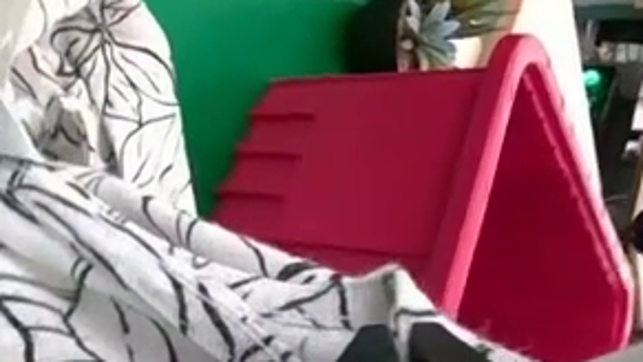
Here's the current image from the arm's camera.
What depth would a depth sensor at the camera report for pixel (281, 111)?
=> approximately 0.526 m
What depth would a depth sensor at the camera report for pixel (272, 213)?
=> approximately 0.474 m
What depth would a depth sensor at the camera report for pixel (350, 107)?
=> approximately 0.492 m
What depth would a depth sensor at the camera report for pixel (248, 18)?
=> approximately 0.530 m
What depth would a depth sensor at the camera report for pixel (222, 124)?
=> approximately 0.513 m
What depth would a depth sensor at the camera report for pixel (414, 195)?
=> approximately 0.423 m
